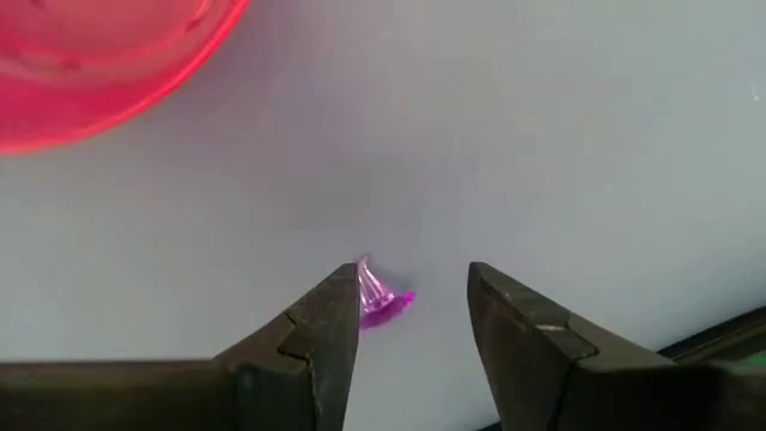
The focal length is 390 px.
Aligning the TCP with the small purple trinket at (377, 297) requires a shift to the left.
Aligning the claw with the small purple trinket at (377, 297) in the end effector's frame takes 1.2 cm left and 2.1 cm down.
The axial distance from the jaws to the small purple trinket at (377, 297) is 2.4 cm.
